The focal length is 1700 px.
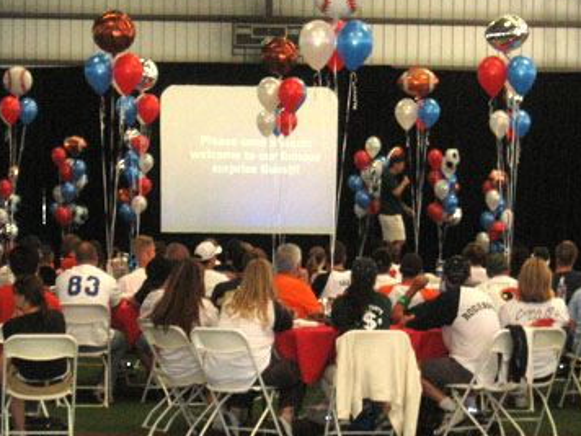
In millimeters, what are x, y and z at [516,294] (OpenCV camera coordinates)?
(1574, 535, 11824)

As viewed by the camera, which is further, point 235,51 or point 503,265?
point 235,51

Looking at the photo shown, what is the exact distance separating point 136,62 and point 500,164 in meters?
8.88

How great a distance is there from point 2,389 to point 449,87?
19834 millimetres

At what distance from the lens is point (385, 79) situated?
93.1 feet

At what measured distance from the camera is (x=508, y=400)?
479 inches

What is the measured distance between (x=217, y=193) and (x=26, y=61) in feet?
14.1

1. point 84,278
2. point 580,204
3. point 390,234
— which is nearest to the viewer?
point 84,278

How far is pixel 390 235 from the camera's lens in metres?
24.2

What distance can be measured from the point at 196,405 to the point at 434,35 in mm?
18235

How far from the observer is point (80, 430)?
10276mm

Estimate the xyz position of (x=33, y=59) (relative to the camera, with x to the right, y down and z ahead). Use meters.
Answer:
(-4.20, -2.59, 27.76)

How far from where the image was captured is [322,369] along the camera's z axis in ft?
31.1

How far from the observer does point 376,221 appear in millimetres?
27925

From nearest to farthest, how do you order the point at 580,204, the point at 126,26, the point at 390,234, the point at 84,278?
the point at 84,278
the point at 126,26
the point at 390,234
the point at 580,204

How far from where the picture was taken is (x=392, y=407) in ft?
29.9

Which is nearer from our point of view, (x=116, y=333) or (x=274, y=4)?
(x=116, y=333)

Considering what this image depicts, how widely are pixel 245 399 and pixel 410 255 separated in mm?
2703

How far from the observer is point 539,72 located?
28197mm

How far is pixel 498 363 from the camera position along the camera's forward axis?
9.50m

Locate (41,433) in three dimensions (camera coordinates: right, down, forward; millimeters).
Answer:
(-1362, 1178, 9231)

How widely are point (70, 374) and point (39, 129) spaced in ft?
65.6

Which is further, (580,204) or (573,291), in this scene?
(580,204)
